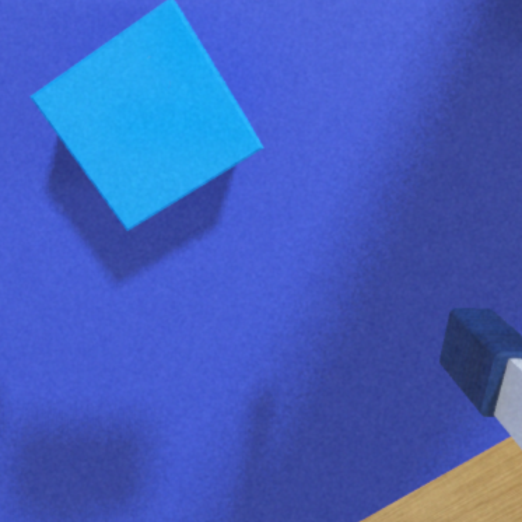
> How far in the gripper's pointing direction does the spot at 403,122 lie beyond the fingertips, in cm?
Approximately 10.8 cm
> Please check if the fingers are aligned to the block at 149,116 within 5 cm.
Yes
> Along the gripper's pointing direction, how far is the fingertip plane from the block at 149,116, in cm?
Approximately 6.2 cm
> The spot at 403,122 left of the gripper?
No
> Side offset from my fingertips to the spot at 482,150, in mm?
Right: 121 mm
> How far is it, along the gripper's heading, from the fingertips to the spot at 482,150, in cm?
Approximately 10.7 cm
